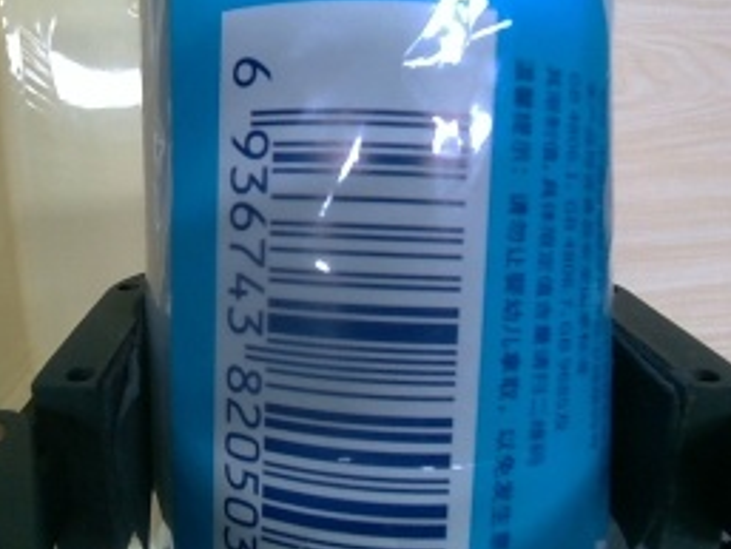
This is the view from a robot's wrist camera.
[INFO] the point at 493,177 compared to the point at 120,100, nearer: the point at 493,177
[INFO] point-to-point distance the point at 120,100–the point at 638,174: 31 cm
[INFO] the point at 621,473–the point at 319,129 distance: 6 cm
